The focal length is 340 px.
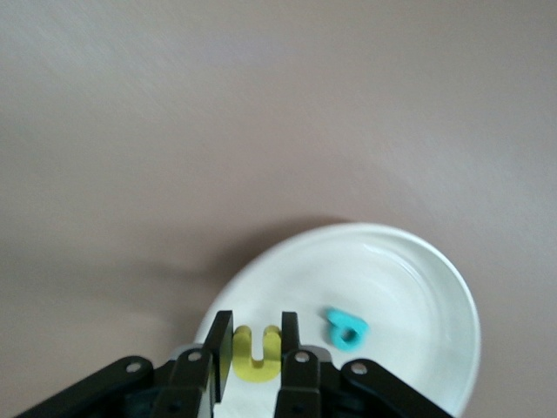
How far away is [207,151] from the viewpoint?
19.9cm

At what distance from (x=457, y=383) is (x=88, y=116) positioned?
0.299m

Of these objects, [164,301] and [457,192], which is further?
[457,192]

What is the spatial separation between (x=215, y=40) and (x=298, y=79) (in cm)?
5.2

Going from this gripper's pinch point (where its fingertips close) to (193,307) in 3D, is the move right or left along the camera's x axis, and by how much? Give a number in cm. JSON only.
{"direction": "left", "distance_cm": 4.4}

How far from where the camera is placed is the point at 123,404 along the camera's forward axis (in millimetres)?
100

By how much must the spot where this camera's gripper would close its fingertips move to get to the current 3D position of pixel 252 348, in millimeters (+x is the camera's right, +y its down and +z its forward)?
(-7, 29, 52)

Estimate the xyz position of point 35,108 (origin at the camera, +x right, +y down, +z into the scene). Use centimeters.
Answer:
(-13.0, -5.4, 17.6)

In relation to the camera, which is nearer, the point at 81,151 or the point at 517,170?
the point at 81,151

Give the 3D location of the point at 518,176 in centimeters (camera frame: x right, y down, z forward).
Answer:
(17.7, -2.5, 24.9)

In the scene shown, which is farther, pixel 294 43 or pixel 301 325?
pixel 301 325

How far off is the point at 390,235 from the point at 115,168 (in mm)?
168

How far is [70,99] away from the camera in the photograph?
0.179 m

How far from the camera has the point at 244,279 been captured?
0.193 meters

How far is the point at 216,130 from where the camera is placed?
0.198 m

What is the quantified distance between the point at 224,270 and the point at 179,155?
7.5 cm

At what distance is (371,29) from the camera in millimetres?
209

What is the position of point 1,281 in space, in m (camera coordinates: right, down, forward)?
(-0.156, 0.040, 0.186)

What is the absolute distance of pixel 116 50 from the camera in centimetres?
18.0

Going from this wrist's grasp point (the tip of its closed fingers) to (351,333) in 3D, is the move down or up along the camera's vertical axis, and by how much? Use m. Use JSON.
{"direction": "down", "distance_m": 0.025}

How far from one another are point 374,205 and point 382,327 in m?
0.088

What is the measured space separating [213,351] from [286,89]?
15.1cm

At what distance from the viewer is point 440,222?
0.791 ft

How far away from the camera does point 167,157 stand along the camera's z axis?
0.195m

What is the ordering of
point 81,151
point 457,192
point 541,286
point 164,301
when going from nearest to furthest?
point 81,151 < point 164,301 < point 457,192 < point 541,286

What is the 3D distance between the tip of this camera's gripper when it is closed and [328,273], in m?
0.074

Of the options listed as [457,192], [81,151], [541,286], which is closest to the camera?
[81,151]
